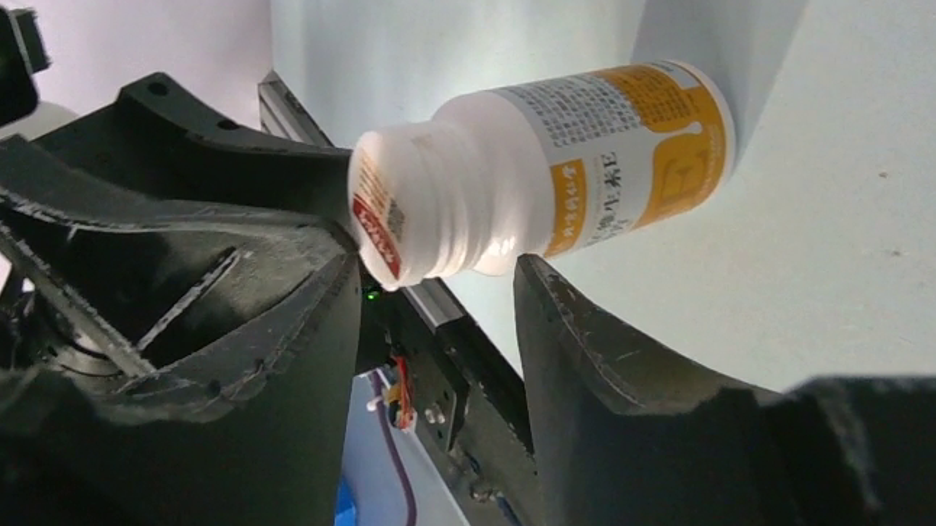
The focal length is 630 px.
[request] Ignore everything else; how wide is the bottle @ column 548, row 163?
[reply] 47 mm.
[request] I'd like the distance from the camera to the bottle @ column 548, row 163.
[reply] 157 mm.
